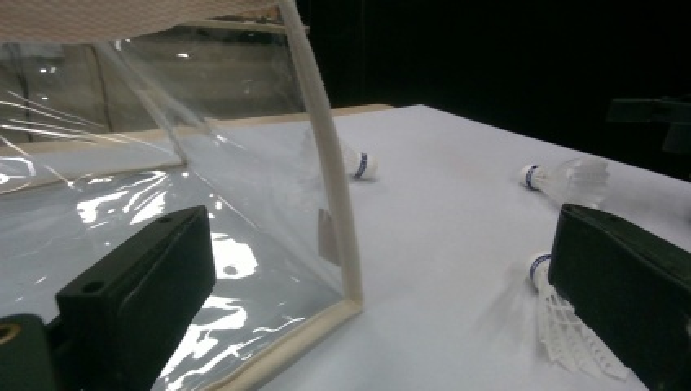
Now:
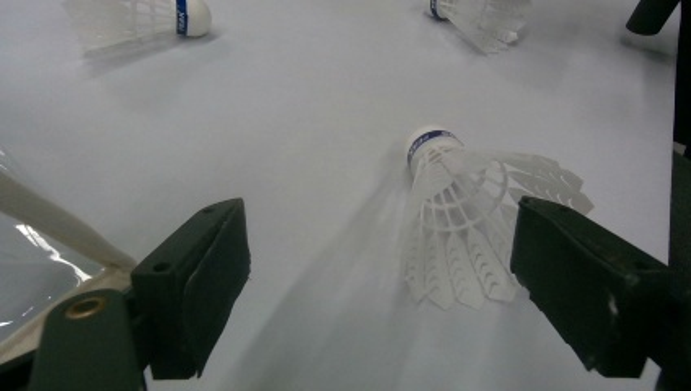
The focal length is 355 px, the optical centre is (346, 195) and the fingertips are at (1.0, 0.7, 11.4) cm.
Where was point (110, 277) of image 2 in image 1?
[348, 304]
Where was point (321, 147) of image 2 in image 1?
[461, 258]
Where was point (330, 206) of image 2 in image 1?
[475, 294]
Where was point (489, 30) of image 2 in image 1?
[575, 200]
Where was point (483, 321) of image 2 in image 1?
[604, 387]
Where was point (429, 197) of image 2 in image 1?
[549, 299]
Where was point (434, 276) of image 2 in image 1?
[560, 349]
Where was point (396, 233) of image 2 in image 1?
[526, 319]
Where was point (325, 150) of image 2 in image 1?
[464, 260]
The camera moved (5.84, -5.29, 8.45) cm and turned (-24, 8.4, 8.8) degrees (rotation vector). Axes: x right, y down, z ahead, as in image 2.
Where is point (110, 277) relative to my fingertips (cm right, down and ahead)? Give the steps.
Same point in image 1: (348, 304)
Lens distortion: small
Corrected for the turn = (348, 304) rotated by (24, -8.4, -8.8) degrees = (301, 155)
Shift in x = 301 − 110 = 191 px
Pixels from centre = 301 − 346 = -45 px
Depth = (focal length × move right − pixels from centre × move ahead) ÷ shift = (355 × 5.84 − (-45) × 8.45) ÷ 191 = (2073.2 − (-380.25)) ÷ 191 = 2453.45 ÷ 191 = 12.8 cm
Right of the camera = (x − centre x) × depth ÷ focal length = (110 − 346) × 12.8 ÷ 355 = -8.5 cm
Down from the camera = (y − centre y) × depth ÷ focal length = (277 − 195) × 12.8 ÷ 355 = 3.0 cm
Offset = (right, down, depth) − fingertips = (-8.5, 3.0, 12.8) − (1.0, 0.7, 11.4) = (-9.5, 2.3, 1.4) cm
Would the fingertips close on that exact spot? no
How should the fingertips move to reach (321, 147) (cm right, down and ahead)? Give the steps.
Same point in image 1: (461, 258)
Lens distortion: small
Corrected for the turn = (461, 258) rotated by (24, -8.4, -8.8) degrees = (404, 93)
Shift in x = 404 − 321 = 83 px
Pixels from centre = 404 − 346 = 58 px
Depth = (focal length × move right − pixels from centre × move ahead) ÷ shift = (355 × 5.84 − 58 × 8.45) ÷ 83 = (2073.2 − 490.1) ÷ 83 = 1583.1 ÷ 83 = 19.1 cm
Right of the camera = (x − centre x) × depth ÷ focal length = (321 − 346) × 19.1 ÷ 355 = -1.3 cm
Down from the camera = (y − centre y) × depth ÷ focal length = (147 − 195) × 19.1 ÷ 355 = -2.6 cm
Offset = (right, down, depth) − fingertips = (-1.3, -2.6, 19.1) − (1.0, 0.7, 11.4) = (-2.3, -3.3, 7.7) cm
Would the fingertips close on that exact spot? no
